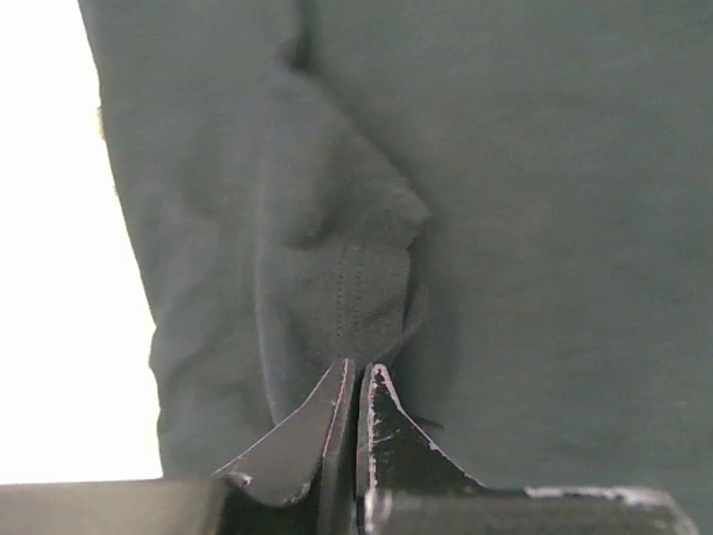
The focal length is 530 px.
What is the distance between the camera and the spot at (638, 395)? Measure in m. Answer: 0.208 metres
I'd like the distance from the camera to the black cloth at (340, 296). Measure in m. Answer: 0.203 metres
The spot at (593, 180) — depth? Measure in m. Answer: 0.200 metres
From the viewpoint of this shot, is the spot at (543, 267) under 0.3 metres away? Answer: yep
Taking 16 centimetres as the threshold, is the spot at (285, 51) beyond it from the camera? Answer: yep
